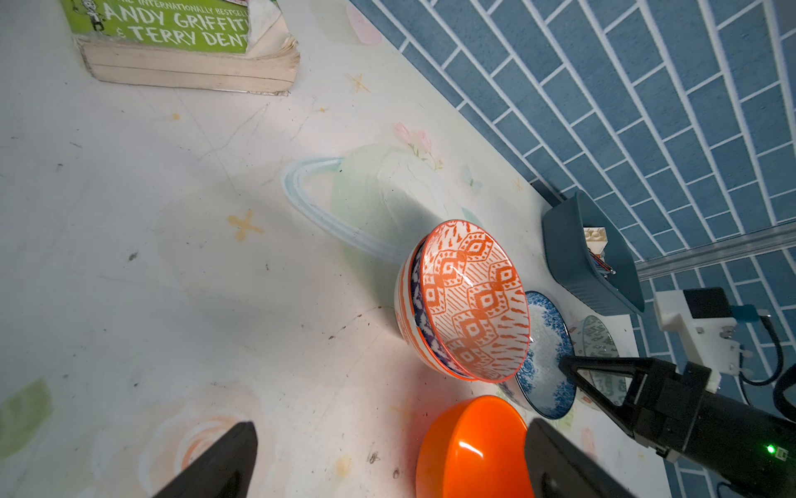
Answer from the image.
As viewed from the wrist camera, by how much is the plain orange bowl located at (x=471, y=460) above or below the gripper's line (millimetres)? Roughly is fine.
164 down

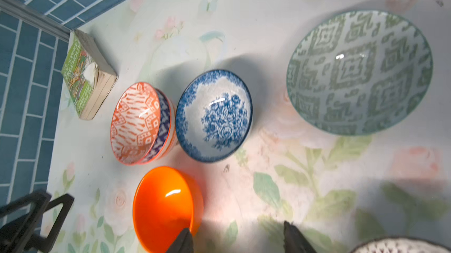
As viewed from the wrist camera, by how much is the grey-green patterned bowl located at (x=359, y=73) above or below the gripper's line (millimetres)? Roughly is fine.
52 up

